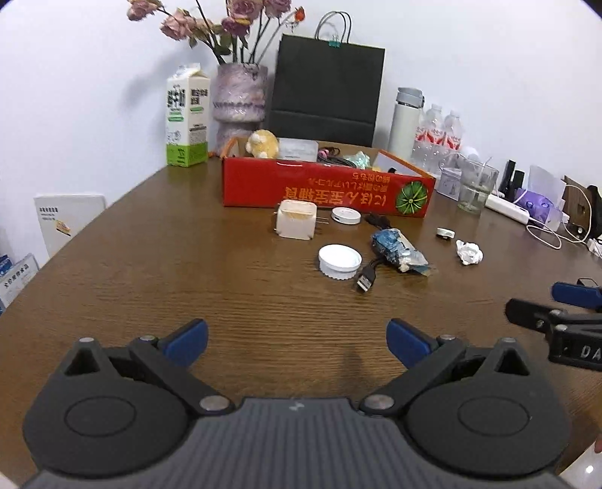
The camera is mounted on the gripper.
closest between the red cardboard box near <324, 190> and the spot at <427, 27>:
the red cardboard box near <324, 190>
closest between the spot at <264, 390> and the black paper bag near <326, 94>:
the spot at <264, 390>
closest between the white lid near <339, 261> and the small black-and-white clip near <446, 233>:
the white lid
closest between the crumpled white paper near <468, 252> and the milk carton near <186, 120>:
the crumpled white paper
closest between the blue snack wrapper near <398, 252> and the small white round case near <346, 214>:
the blue snack wrapper
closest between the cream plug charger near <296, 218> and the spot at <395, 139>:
the cream plug charger near <296, 218>
